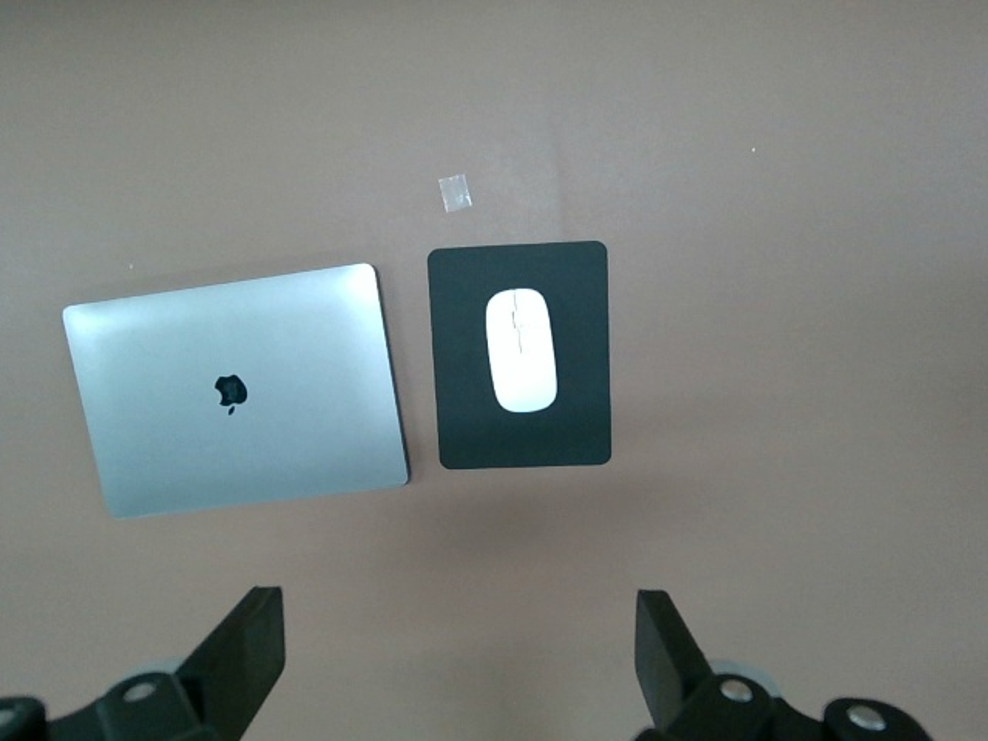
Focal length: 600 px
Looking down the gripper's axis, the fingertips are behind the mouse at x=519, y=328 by 0.390 m.
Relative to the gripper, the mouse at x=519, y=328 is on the right.
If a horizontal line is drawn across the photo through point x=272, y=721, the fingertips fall above it.
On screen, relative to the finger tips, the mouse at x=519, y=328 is higher.
